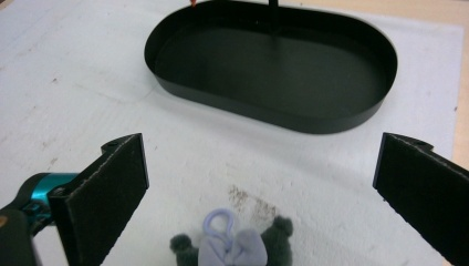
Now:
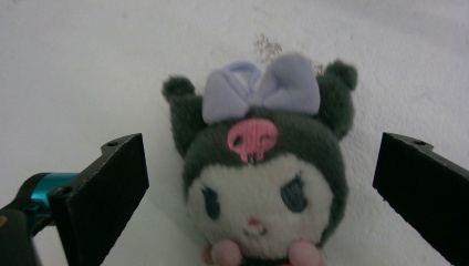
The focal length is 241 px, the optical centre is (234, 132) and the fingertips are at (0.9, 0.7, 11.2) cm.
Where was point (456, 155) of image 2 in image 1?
out of view
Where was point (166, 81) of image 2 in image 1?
[172, 239]
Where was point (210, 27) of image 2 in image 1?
[197, 180]
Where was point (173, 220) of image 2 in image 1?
out of view
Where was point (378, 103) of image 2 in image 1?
[313, 233]
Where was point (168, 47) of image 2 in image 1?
[169, 197]
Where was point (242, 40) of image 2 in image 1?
[220, 190]
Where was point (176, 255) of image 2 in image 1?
out of view
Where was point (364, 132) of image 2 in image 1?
[306, 256]
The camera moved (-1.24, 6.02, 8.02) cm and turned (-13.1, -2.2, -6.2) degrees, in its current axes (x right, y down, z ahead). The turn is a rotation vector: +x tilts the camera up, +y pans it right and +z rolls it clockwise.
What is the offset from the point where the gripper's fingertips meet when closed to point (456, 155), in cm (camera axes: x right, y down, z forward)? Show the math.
Match in image 1: out of view, so can't triangulate
Estimated depth ≈ 11.8 cm
Right of the camera = (x − centre x) × depth / focal length = (456 − 234) × 11.8 / 241 = 10.9 cm
Down from the camera = (y − centre y) × depth / focal length = (155 − 132) × 11.8 / 241 = 1.1 cm
Offset = (right, down, depth) − fingertips = (10.9, 1.1, 11.8) − (0.9, 0.7, 11.2) = (10.0, 0.4, 0.6) cm
Would the fingertips close on that exact spot? no
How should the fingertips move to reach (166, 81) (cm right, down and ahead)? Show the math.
Match in image 1: (172, 239)
Lens distortion: small
Corrected for the turn = (172, 239) rotated by (13.1, 2.2, 6.2) degrees = (178, 171)
Disparity in y = 171 − 81 = 90 px
Pixels from centre = 171 − 132 = 39 px
Depth = (focal length × move down − pixels from centre × move ahead) / disparity = (241 × 6.02 − 39 × 8.02) / 90 = (1450.82 − 312.78) / 90 = 1138.04 / 90 = 12.6 cm
Right of the camera = (x − centre x) × depth / focal length = (166 − 234) × 12.6 / 241 = -3.6 cm
Down from the camera = (y − centre y) × depth / focal length = (81 − 132) × 12.6 / 241 = -2.7 cm
Offset = (right, down, depth) − fingertips = (-3.6, -2.7, 12.6) − (0.9, 0.7, 11.2) = (-4.5, -3.4, 1.4) cm
Would the fingertips close on that exact spot? no
